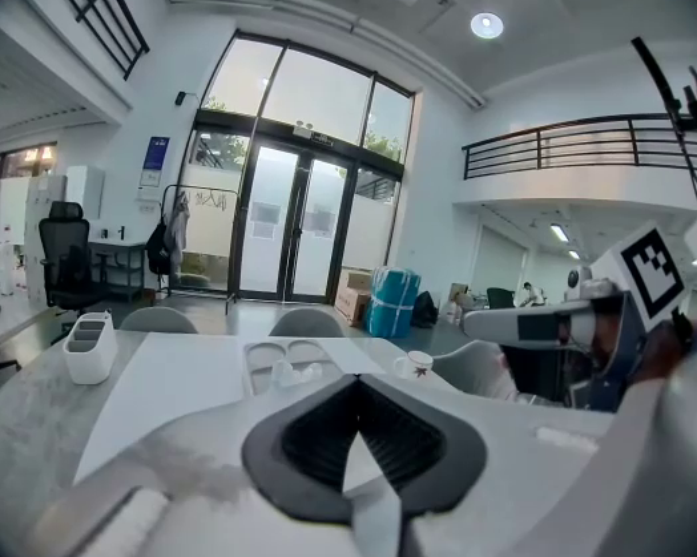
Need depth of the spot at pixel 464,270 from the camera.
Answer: approximately 375.4 cm
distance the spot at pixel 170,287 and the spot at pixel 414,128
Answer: approximately 451.4 cm
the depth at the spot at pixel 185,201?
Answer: approximately 195.3 cm
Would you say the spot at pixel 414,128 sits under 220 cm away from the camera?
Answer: no
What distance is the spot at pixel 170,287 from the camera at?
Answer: approximately 224.6 cm
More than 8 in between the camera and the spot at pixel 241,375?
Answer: yes
